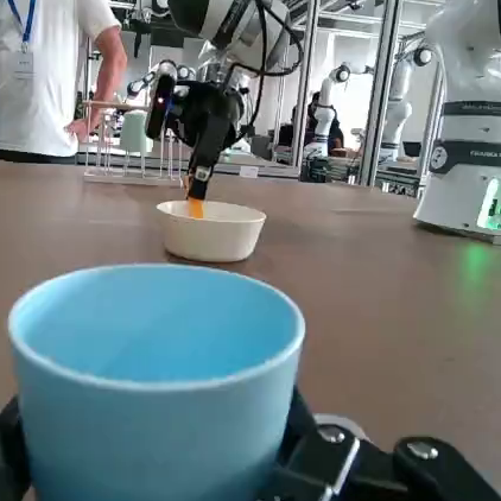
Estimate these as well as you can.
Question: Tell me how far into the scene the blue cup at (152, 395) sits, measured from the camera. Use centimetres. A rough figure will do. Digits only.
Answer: 8

